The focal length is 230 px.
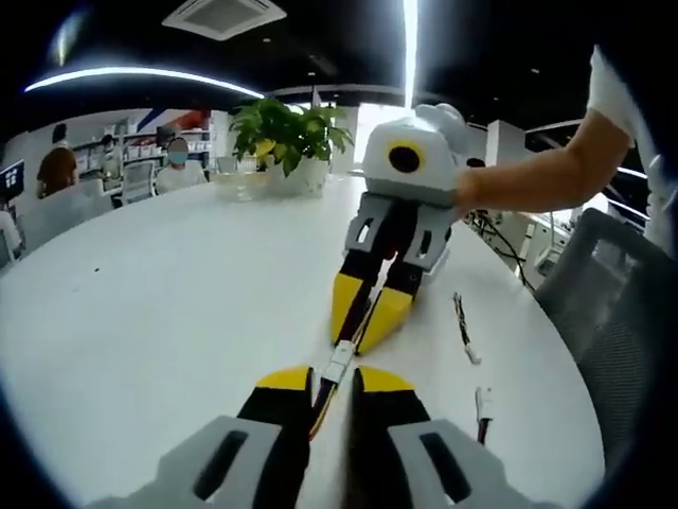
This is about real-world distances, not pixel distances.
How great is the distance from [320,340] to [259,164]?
569 millimetres

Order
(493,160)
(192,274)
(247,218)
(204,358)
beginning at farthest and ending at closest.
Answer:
(493,160) → (247,218) → (192,274) → (204,358)

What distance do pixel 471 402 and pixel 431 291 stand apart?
13.7cm

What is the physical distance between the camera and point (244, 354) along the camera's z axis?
5.15 inches

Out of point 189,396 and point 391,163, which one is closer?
point 189,396

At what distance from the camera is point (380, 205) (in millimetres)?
186

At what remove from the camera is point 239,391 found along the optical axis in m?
0.105

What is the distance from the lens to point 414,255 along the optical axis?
0.509ft

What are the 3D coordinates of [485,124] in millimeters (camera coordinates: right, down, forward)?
(3650, -3410, 3765)

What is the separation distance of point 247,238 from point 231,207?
9.33 inches

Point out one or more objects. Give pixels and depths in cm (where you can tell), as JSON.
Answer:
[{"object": "grey chair", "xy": [614, 308]}, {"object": "round white table", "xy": [159, 308], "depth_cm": 15.2}, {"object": "red-and-yellow wired cable", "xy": [321, 408]}, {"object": "potted plant", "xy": [286, 133], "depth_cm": 52.6}]

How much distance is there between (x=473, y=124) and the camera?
12.990 feet

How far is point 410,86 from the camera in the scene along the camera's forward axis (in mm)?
3022

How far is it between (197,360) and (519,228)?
4.115m

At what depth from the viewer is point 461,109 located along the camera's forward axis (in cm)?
362.3

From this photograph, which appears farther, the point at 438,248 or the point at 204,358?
the point at 438,248

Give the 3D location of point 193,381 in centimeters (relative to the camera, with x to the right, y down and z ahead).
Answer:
(-8.8, 7.2, 10.2)

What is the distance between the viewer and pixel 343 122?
4.991 meters
